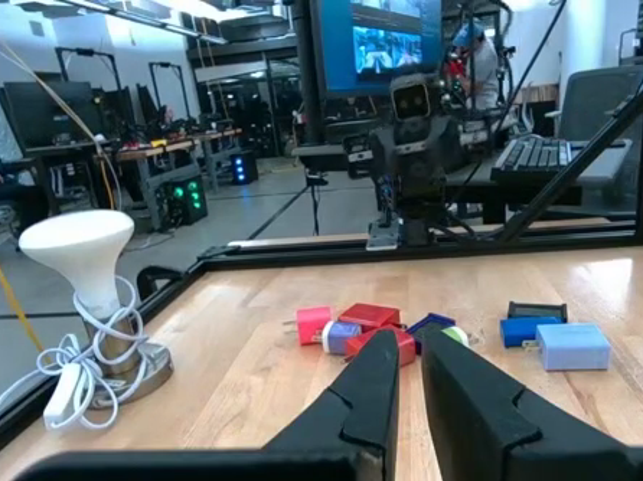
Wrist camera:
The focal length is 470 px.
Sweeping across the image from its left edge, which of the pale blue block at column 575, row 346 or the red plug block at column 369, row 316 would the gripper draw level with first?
the red plug block

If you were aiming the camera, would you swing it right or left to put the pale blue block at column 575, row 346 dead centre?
right

